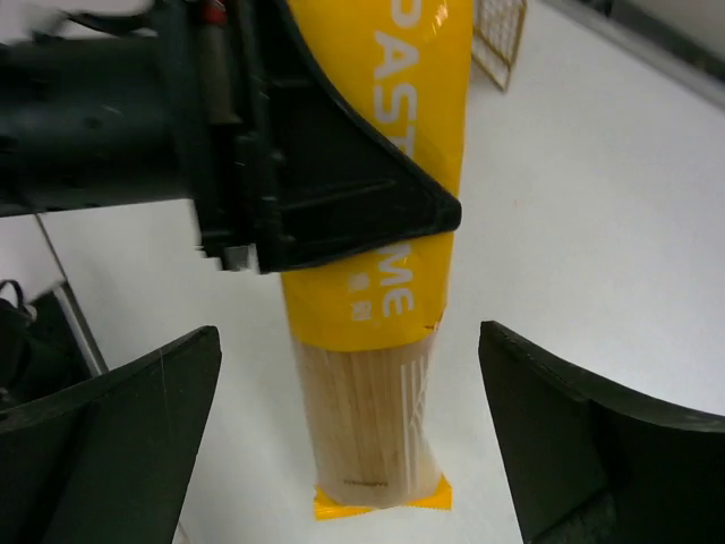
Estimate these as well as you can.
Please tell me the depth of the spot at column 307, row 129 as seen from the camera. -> 146 mm
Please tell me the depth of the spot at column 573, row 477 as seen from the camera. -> 83 mm
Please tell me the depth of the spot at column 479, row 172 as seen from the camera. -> 504 mm
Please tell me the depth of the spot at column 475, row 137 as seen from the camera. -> 524 mm
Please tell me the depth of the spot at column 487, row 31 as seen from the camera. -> 561 mm
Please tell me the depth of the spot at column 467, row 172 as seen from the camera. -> 506 mm
